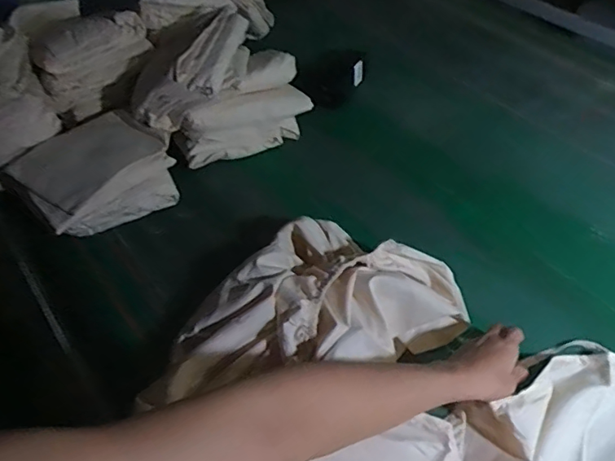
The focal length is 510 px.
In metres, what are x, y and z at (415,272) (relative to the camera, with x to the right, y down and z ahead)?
(0.154, 0.060, 0.728)

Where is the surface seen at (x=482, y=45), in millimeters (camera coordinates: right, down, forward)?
(417, -440, 1204)

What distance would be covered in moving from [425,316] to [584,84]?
0.765 meters

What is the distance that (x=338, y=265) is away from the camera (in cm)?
69.0

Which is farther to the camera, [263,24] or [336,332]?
[263,24]

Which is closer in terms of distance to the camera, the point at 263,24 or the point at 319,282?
the point at 319,282

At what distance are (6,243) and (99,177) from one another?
2.172ft

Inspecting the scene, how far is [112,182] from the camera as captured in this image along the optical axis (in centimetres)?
87.4

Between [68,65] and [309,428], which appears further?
[68,65]

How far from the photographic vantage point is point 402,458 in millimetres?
545

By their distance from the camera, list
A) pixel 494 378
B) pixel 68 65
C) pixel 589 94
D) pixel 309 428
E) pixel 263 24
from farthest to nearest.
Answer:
pixel 263 24 → pixel 589 94 → pixel 68 65 → pixel 494 378 → pixel 309 428

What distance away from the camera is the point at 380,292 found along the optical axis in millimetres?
670

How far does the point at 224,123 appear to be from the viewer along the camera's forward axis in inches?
36.73

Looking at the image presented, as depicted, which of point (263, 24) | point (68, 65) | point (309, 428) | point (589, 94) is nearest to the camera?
point (309, 428)

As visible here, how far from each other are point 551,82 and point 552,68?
65 millimetres

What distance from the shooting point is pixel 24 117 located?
3.076ft

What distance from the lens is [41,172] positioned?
36.60 inches

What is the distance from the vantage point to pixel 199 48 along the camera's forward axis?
0.876 meters

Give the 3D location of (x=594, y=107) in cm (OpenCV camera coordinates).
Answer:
(59.5, -25.6, 104.0)

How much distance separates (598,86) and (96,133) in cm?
103.9

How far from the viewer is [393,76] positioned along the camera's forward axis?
1.097 meters

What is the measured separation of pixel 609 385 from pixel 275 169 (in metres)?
0.642

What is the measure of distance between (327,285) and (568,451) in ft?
1.155
